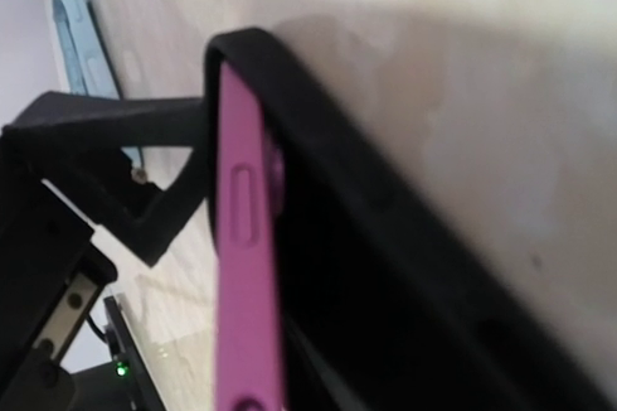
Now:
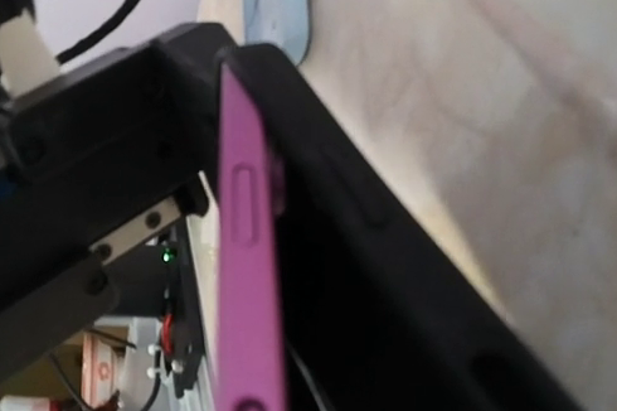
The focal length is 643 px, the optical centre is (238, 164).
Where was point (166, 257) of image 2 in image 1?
[121, 371]
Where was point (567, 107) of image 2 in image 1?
hidden
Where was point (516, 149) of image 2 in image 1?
hidden
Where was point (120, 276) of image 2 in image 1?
[84, 406]
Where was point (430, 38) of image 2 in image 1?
hidden
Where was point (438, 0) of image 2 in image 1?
hidden
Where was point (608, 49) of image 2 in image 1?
hidden
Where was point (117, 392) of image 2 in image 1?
out of view
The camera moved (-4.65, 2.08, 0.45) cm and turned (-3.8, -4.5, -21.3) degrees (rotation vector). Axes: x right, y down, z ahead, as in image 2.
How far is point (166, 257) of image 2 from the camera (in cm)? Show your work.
Match in image 1: (121, 371)
Lens distortion: too large to triangulate
Estimated depth ≈ 52.8 cm
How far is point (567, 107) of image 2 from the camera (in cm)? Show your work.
Match in image 1: hidden, so can't triangulate
Estimated depth ≈ 13.2 cm
